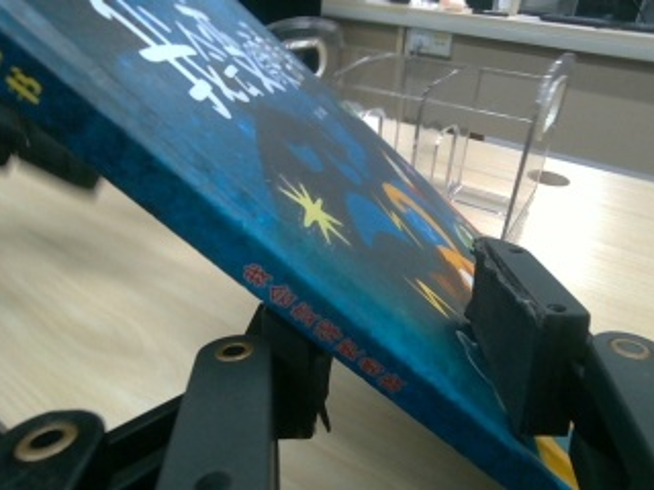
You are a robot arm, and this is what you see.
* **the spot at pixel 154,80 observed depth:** 7.6 cm
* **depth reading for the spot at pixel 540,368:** 7.1 cm
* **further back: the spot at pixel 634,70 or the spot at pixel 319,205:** the spot at pixel 634,70
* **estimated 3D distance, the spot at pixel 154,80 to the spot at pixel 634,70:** 169.4 cm
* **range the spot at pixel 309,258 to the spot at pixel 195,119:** 3.1 cm
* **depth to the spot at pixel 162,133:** 6.7 cm
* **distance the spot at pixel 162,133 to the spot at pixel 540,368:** 7.0 cm
